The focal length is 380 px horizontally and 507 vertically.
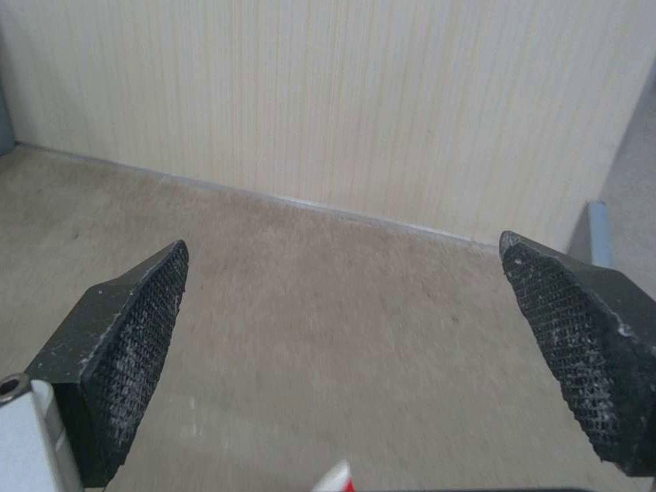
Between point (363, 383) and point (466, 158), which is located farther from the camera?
point (466, 158)

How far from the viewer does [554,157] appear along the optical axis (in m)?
0.639

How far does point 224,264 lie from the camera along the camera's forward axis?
609 millimetres

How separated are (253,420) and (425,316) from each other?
11.29 inches

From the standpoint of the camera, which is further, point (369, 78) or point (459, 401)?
point (369, 78)

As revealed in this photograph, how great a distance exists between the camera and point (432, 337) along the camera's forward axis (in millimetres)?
550

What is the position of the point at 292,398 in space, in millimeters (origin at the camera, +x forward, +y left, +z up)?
(445, 42, -133)

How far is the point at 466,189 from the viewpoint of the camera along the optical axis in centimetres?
70.8

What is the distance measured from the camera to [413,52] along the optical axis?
0.600 metres

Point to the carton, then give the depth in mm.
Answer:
[333, 477], 385 mm

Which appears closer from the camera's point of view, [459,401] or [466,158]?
[459,401]

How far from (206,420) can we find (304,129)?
444mm

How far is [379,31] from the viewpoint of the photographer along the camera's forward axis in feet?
1.955

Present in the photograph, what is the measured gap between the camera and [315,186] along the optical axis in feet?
2.558

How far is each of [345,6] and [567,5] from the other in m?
0.304

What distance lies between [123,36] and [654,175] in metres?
1.424

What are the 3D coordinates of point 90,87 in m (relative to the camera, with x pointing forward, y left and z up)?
(0.778, 0.500, 0.251)

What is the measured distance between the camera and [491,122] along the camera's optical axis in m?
0.632
